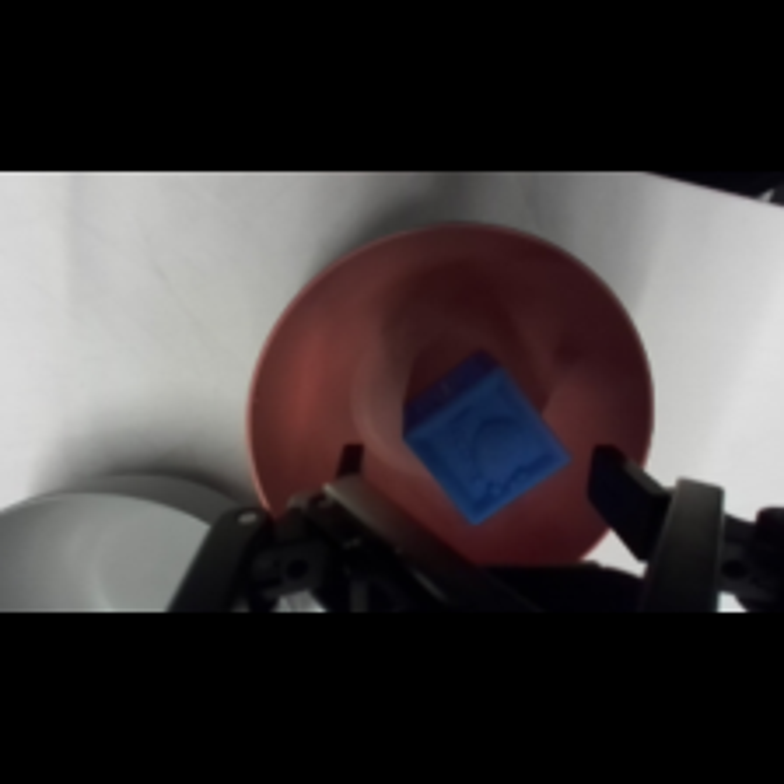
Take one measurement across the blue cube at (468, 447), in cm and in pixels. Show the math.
Actual size ≈ 5.0 cm
Endpoints: (434, 475), (525, 404)
Size in pixels = √((525 − 434)² + (475 − 404)²) = 115 px
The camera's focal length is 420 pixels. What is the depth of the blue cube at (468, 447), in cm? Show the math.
Depth = focal length × actual size / size in pixels = 420 × 5.0 / 115 = 18.3 cm
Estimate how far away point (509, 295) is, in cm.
21.5
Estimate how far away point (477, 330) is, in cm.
22.9
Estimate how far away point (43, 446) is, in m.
0.236
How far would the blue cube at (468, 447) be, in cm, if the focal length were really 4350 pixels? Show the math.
Depth = focal length × actual size / size in pixels = 4350 × 5.0 / 115 = 189.1 cm
